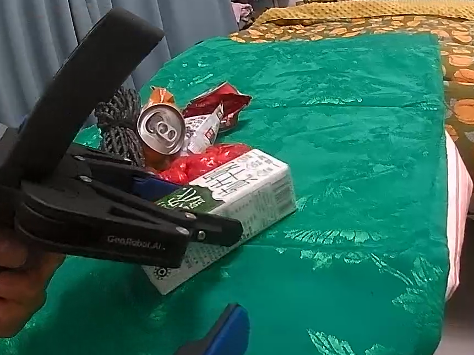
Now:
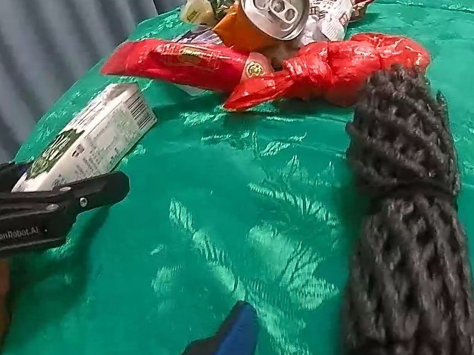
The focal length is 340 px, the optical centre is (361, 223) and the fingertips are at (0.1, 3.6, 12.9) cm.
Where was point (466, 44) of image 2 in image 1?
[307, 135]
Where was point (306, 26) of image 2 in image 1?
[184, 142]
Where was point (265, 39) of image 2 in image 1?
[156, 154]
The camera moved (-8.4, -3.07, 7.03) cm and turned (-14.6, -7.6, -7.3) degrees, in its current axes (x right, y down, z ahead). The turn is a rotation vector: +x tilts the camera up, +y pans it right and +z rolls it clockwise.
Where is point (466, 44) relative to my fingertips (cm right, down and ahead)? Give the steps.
Match in image 1: (307, 135)
Lens distortion: too large to triangulate
Depth: about 24.5 cm
Right of the camera: about 8.7 cm
Down from the camera: about -15.0 cm
From the fingertips = (right, down, depth) - fingertips = (8.7, -15.0, 24.5) - (0.1, 3.6, 12.9) = (8.6, -18.6, 11.6) cm
Between the fingers? no
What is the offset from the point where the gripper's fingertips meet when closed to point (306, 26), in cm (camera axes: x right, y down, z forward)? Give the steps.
Match in image 1: (184, 142)
Lens distortion: too large to triangulate
Depth: about 21.5 cm
Right of the camera: about -4.0 cm
Down from the camera: about -14.4 cm
From the fingertips = (right, down, depth) - fingertips = (-4.0, -14.4, 21.5) - (0.1, 3.6, 12.9) = (-4.1, -18.0, 8.6) cm
Between the fingers? no
